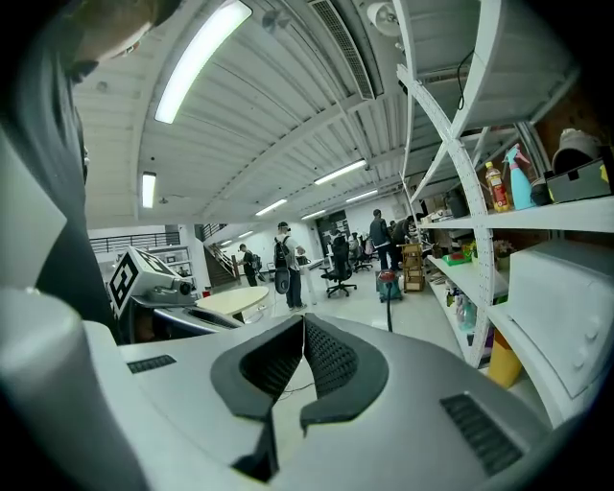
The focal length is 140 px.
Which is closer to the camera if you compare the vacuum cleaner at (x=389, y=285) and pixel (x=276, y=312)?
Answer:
The vacuum cleaner at (x=389, y=285).
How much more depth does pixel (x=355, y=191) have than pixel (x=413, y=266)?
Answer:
3.02 m.
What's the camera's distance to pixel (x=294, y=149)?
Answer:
2.45 m.
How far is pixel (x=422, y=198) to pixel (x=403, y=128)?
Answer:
1.56 m.
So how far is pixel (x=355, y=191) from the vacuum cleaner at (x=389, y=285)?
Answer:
3.97 m.
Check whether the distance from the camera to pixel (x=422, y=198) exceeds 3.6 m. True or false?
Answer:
False.
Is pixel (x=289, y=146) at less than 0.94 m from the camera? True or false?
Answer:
False.
